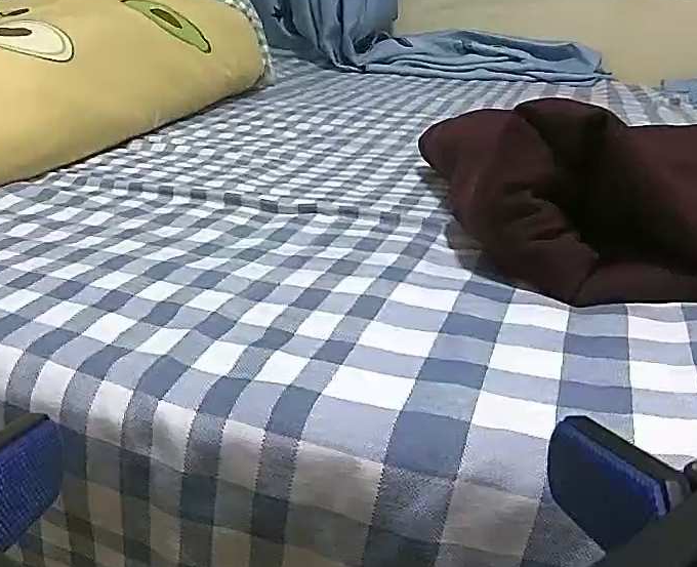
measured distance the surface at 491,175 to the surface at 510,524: 22.4 cm
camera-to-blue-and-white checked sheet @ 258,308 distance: 38.9 cm
